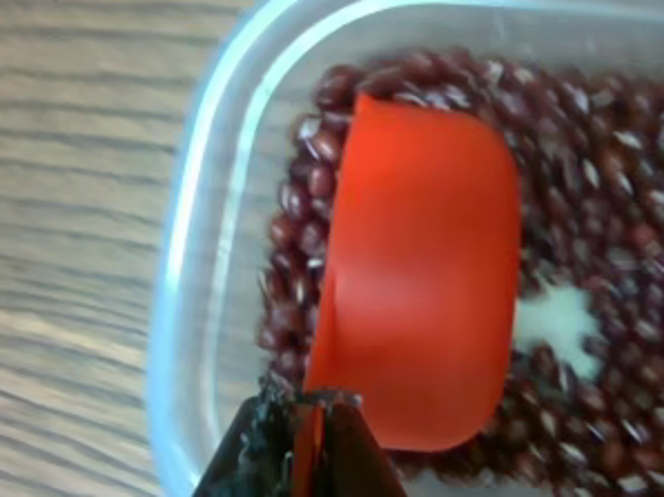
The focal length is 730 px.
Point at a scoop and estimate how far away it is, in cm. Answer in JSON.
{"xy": [422, 255], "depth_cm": 12.1}
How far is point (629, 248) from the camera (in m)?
0.148
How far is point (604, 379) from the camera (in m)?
0.151
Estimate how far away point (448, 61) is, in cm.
15.0
